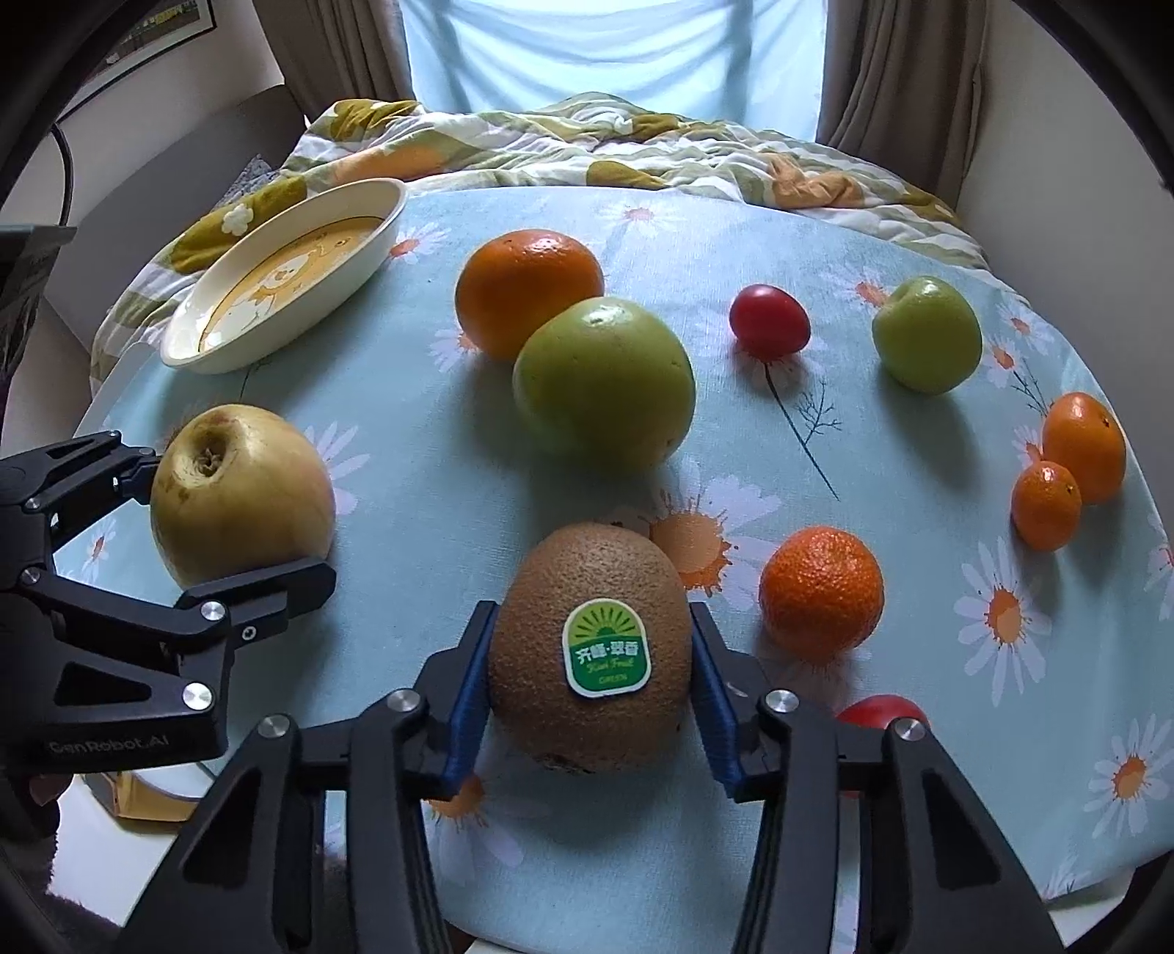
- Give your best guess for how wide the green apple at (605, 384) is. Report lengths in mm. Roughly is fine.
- 50 mm
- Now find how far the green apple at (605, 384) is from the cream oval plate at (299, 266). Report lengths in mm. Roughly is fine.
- 288 mm
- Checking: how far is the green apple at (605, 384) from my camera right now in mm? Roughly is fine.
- 117 mm
